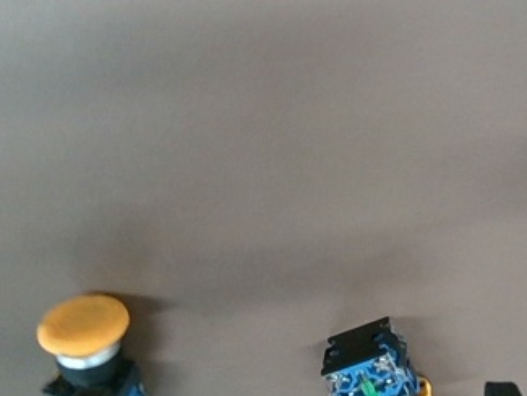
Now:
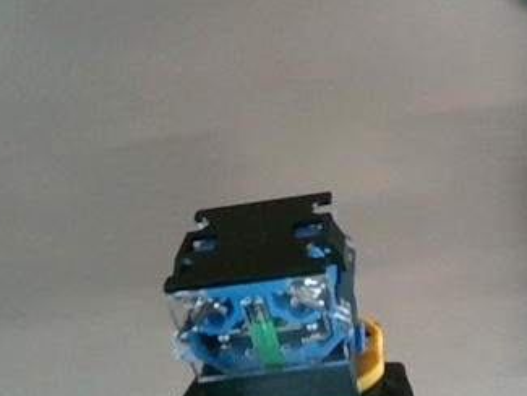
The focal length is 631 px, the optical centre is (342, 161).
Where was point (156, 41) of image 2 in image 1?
[412, 160]
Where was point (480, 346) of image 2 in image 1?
out of view
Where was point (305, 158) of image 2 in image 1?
out of view
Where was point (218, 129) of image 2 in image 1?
[459, 223]
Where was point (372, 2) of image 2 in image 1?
out of view
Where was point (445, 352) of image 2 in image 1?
out of view
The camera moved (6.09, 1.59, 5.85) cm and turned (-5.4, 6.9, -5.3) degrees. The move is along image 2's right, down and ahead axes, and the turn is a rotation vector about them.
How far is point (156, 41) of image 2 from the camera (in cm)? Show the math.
Same point in image 1: (412, 160)
Lens distortion: small
With the camera's turn undone = (412, 160) rotated by (5.4, -6.9, 5.3) degrees = (338, 104)
Parallax in x = 338 - 156 = 182 px
Pixels from centre = 338 - 342 = -4 px
Depth = (focal length * move right - pixels from centre * move ahead) / parallax = (631 * 6.09 - (-4) * 5.85) / 182 = (3842.79 - (-23.4)) / 182 = 3866.19 / 182 = 21.2 cm
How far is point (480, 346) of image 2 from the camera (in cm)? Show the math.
Same point in image 1: out of view, so can't triangulate
Depth ~ 27.2 cm
